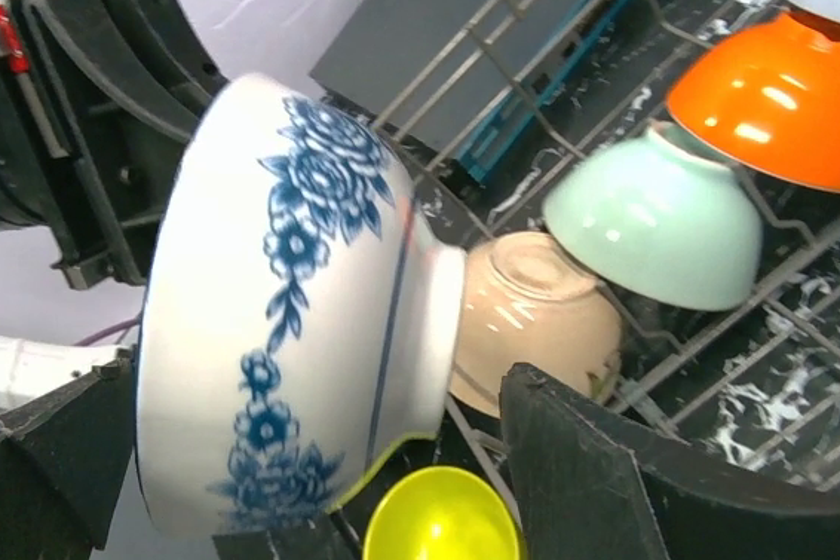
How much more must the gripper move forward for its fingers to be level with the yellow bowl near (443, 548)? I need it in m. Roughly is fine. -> about 0.07m
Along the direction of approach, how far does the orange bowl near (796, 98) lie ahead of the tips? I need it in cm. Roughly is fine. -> about 18cm
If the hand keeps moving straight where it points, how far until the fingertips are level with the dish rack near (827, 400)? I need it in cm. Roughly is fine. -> about 9cm
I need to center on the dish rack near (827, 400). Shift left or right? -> right
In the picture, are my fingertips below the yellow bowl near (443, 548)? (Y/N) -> N
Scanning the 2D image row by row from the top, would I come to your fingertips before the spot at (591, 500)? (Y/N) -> Y
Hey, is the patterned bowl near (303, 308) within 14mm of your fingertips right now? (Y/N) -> N
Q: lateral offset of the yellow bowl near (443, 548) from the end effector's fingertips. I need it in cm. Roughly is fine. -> right 7cm
